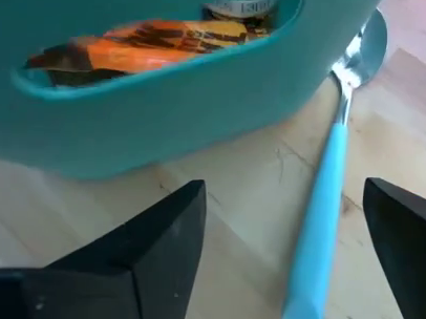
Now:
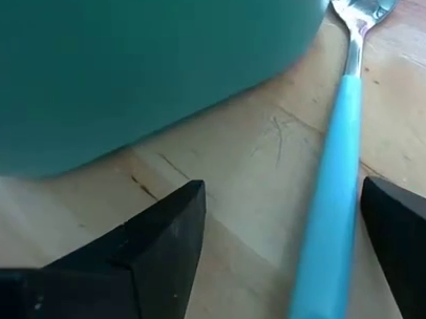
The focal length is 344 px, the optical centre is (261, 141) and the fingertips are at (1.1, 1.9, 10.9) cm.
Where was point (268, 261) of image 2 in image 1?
[267, 263]
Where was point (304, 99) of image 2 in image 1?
[303, 138]
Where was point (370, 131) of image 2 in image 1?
[350, 167]
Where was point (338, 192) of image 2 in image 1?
[327, 207]
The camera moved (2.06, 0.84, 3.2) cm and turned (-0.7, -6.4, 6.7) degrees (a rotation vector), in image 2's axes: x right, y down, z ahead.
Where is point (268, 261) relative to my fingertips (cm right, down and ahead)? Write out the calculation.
Same point in image 1: (267, 263)
Lens distortion: small
Corrected for the turn = (267, 263) rotated by (0.7, 6.4, -6.7) degrees = (320, 256)
Parallax in x = 320 - 268 = 52 px
Pixels from centre = 320 - 261 = 59 px
Depth = (focal length · move right - pixels from centre · move ahead) / parallax = (344 · 2.06 - 59 · 3.2) / 52 = (708.64 - 188.8) / 52 = 519.84 / 52 = 10.0 cm
Right of the camera = (x - centre x) · depth / focal length = (268 - 261) · 10.0 / 344 = 0.2 cm
Down from the camera = (y - centre y) · depth / focal length = (261 - 141) · 10.0 / 344 = 3.5 cm
From the fingertips = (right, down, depth) - fingertips = (0.2, 3.5, 10.0) - (1.1, 1.9, 10.9) = (-0.9, 1.6, -0.9) cm
Would the fingertips close on that exact spot? maybe
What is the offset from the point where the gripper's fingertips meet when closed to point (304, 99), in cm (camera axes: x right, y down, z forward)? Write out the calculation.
Same point in image 1: (303, 138)
Lens distortion: small
Corrected for the turn = (303, 138) rotated by (0.7, 6.4, -6.7) degrees = (342, 126)
Parallax in x = 342 - 304 = 38 px
Pixels from centre = 342 - 261 = 81 px
Depth = (focal length · move right - pixels from centre · move ahead) / parallax = (344 · 2.06 - 81 · 3.2) / 38 = (708.64 - 259.2) / 38 = 449.44 / 38 = 11.8 cm
Right of the camera = (x - centre x) · depth / focal length = (304 - 261) · 11.8 / 344 = 1.5 cm
Down from the camera = (y - centre y) · depth / focal length = (99 - 141) · 11.8 / 344 = -1.4 cm
From the fingertips = (right, down, depth) - fingertips = (1.5, -1.4, 11.8) - (1.1, 1.9, 10.9) = (0.4, -3.3, 0.9) cm
Would the fingertips close on that exact spot? no
